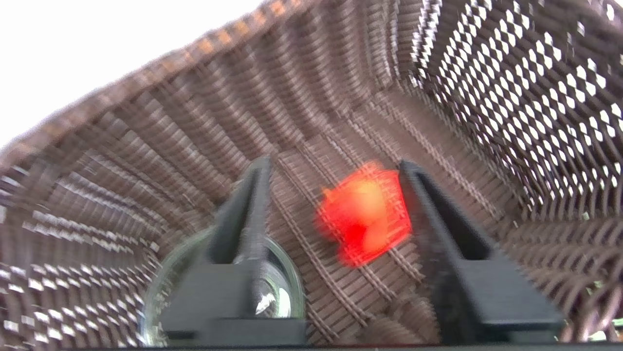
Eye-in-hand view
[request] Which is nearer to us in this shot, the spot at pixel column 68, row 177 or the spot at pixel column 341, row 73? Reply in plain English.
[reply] The spot at pixel column 68, row 177 is in front.
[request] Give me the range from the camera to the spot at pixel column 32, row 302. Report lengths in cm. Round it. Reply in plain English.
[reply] It's about 13 cm away.
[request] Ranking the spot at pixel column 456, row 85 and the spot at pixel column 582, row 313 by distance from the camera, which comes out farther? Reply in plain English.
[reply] The spot at pixel column 456, row 85 is the more distant one.
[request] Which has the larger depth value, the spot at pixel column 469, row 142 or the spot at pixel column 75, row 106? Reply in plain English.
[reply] My answer is the spot at pixel column 469, row 142.
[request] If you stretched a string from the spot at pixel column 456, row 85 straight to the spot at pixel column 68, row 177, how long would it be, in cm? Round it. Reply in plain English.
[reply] They're about 24 cm apart.
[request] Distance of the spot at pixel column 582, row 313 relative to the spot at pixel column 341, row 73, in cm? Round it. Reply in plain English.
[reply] Just about 17 cm.
